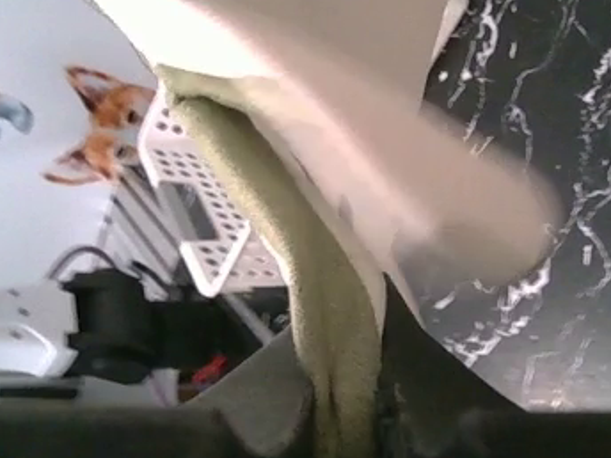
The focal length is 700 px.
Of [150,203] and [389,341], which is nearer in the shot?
[389,341]

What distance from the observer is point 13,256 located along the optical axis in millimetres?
886

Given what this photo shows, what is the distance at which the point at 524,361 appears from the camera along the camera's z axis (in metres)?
0.402

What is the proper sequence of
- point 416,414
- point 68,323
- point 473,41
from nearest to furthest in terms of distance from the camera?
point 416,414 < point 473,41 < point 68,323

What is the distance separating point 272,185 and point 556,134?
1.093 feet

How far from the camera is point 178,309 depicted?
644mm

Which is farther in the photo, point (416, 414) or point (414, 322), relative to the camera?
point (414, 322)

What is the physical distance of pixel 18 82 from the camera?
796 millimetres

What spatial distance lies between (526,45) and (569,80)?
4.2cm

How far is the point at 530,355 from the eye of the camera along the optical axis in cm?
40.0

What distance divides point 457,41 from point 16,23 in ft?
1.706

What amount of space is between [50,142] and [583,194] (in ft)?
2.151

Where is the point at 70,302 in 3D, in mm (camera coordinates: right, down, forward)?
(-186, 58, 576)

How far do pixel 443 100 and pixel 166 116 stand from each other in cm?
29.8

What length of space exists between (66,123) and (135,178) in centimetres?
10.2

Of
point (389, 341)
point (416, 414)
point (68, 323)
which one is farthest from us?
point (68, 323)

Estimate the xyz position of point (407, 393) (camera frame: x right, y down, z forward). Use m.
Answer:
(0.012, 0.019, 0.082)

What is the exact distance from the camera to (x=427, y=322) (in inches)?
18.43

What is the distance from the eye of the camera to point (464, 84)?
459mm

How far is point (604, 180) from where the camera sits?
0.371 meters

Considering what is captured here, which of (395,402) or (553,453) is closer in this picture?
(553,453)

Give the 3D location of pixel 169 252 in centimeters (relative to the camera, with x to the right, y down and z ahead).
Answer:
(-14.6, 2.5, 77.8)

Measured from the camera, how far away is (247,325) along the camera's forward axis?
2.071ft
